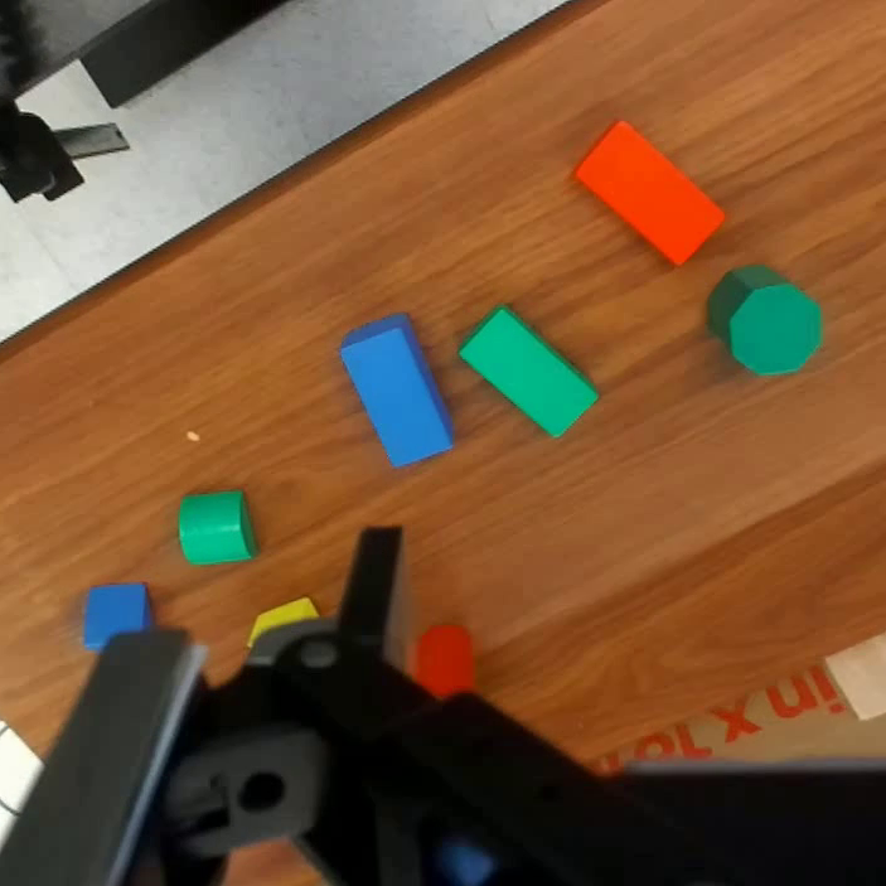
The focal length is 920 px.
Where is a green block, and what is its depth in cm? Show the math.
Position in the image: (506, 350)
Edges: (477, 327), (578, 416)
Size in the image = sqrt((578 - 477)^2 + (416 - 327)^2) = 135 px
Physical size ≈ 6.0 cm
Distance from the camera = focal length * physical size / size in the image = 920 * 6.0 / 135 = 40.9 cm
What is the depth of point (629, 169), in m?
0.378
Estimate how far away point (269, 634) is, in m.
0.429
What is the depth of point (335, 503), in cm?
45.4
